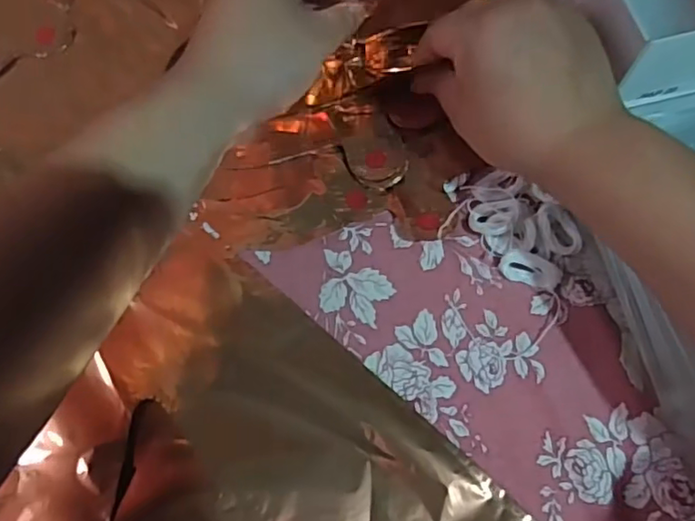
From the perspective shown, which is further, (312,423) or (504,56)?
(312,423)

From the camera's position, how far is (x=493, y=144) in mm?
351

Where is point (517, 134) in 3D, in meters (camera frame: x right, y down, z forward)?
(0.096, -0.071, 0.332)

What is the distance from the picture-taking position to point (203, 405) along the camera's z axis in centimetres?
36.4

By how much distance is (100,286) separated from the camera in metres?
0.272

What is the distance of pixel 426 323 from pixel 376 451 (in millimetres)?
87

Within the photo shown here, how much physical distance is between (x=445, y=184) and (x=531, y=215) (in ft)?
0.200

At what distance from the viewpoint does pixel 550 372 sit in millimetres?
367

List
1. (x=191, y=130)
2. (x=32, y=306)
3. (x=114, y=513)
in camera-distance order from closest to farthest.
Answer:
(x=32, y=306) → (x=191, y=130) → (x=114, y=513)

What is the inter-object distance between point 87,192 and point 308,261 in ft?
0.541

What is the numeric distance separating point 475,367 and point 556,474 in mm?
78

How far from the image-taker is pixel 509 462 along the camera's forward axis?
14.01 inches

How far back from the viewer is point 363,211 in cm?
40.7

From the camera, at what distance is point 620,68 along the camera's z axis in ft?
1.277

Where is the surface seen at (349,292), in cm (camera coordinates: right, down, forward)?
(0.1, 2.1, 39.1)

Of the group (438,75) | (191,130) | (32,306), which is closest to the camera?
(32,306)

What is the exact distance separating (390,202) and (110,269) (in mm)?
199

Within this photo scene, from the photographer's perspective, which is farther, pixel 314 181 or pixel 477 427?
pixel 314 181

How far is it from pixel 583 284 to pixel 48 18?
1.436 ft

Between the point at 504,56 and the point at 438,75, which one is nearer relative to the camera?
the point at 504,56

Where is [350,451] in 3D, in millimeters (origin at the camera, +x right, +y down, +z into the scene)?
(2, 116, 356)

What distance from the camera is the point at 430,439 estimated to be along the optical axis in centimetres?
36.0

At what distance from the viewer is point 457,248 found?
398 mm
